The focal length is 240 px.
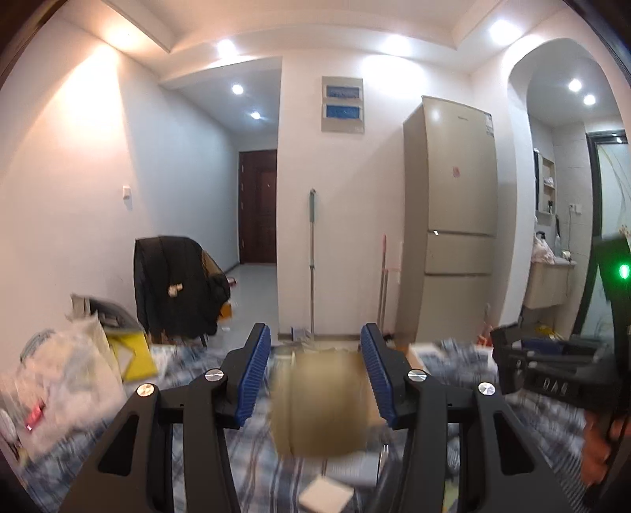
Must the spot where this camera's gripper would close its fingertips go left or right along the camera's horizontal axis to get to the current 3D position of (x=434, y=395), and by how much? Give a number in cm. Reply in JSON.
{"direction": "right", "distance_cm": 3.9}

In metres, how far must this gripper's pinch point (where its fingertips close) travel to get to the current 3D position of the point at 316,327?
1.84

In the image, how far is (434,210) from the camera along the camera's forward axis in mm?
1219

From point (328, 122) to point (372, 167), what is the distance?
0.48 metres

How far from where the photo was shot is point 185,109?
2.10m

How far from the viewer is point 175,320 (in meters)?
1.33

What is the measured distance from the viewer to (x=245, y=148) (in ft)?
13.36

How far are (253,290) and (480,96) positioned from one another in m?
3.41

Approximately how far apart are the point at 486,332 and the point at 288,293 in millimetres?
1586

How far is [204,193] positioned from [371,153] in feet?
7.87

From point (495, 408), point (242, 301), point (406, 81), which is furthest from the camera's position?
point (242, 301)

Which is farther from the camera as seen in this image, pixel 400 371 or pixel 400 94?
pixel 400 94

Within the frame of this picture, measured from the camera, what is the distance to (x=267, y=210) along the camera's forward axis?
429.7 centimetres

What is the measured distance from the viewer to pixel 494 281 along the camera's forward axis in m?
1.51

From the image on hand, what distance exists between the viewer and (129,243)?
1.59 m

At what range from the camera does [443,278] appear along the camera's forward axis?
4.271ft

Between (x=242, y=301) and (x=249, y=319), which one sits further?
(x=242, y=301)

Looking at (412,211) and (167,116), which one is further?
(167,116)

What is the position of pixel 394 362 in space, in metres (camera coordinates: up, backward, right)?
(-0.038, -0.086, 0.031)

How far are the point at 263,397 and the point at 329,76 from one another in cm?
205.2

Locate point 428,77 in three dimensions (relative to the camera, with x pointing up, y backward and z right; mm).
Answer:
(1604, -1425, 961)

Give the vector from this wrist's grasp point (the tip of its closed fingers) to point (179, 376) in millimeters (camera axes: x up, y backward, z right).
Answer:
(-167, -231, -249)

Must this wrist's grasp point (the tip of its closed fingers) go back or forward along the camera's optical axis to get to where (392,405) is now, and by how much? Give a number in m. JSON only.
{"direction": "back", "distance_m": 0.062}

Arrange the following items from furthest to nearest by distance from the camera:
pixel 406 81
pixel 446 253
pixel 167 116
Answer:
pixel 167 116 → pixel 406 81 → pixel 446 253

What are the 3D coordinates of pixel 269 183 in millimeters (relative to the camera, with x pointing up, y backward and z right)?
(1515, -4190, -838)

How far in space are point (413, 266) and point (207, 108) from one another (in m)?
3.15

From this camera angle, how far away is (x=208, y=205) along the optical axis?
316.0 cm
